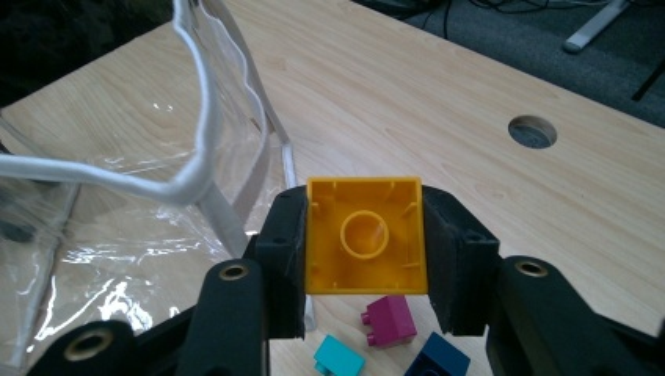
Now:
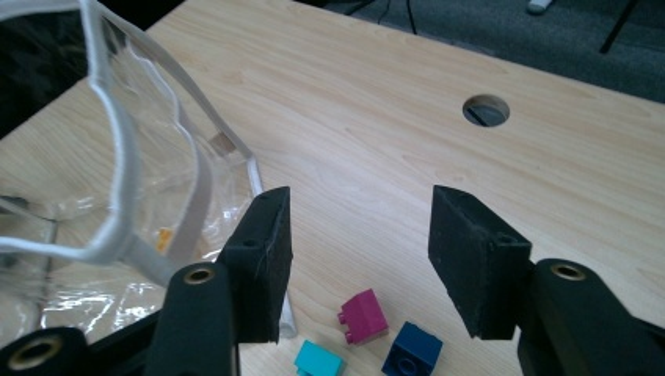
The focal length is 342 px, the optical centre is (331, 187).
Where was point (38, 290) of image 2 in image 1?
[55, 240]
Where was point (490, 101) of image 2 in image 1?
[536, 123]
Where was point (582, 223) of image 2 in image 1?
[626, 259]
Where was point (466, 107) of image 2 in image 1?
[512, 125]
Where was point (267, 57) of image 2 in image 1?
[313, 48]
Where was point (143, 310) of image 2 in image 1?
[158, 280]
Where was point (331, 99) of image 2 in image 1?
[374, 98]
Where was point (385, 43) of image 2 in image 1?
[434, 51]
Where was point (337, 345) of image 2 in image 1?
[357, 345]
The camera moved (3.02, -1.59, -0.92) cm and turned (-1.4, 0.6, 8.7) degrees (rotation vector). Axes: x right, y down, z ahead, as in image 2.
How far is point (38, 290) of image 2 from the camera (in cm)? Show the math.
In image 1: (55, 240)
Lens distortion: small
Without the rotation = (55, 240) rotated by (1.4, -0.6, -8.7) degrees = (61, 273)
Shift in x = 61 - 38 = 23 px
Pixels from centre = 61 - 331 = -270 px
Depth = (focal length × move right - pixels from centre × move ahead) / shift = (342 × 3.02 - (-270) × (-0.92)) / 23 = (1032.84 - 248.4) / 23 = 784.44 / 23 = 34.1 cm
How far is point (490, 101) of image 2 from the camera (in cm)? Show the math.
In image 1: (536, 123)
Lens distortion: small
Without the rotation = (536, 123) rotated by (1.4, -0.6, -8.7) degrees = (520, 85)
Shift in x = 520 - 490 = 30 px
Pixels from centre = 520 - 331 = 189 px
Depth = (focal length × move right - pixels from centre × move ahead) / shift = (342 × 3.02 - 189 × (-0.92)) / 30 = (1032.84 - (-173.88)) / 30 = 1206.72 / 30 = 40.2 cm
